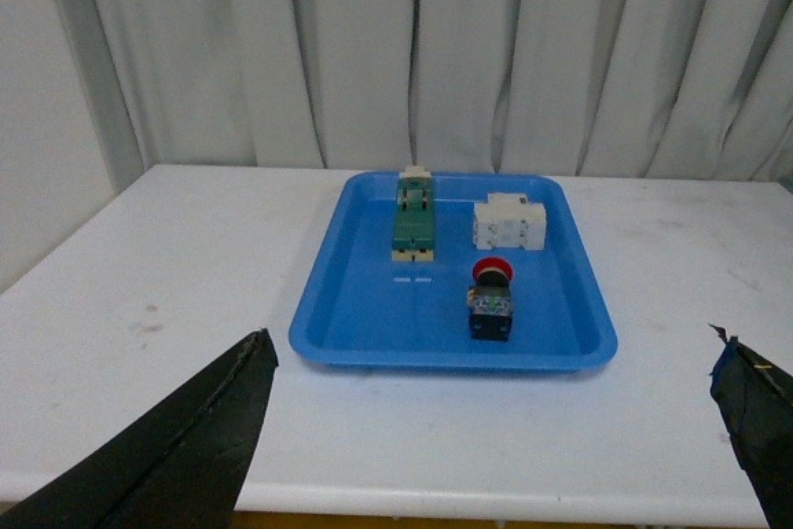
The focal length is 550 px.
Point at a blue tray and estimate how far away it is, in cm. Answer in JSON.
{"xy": [380, 312], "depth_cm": 50.5}
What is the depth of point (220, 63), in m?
0.678
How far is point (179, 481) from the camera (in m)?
0.071
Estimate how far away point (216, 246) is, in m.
0.595
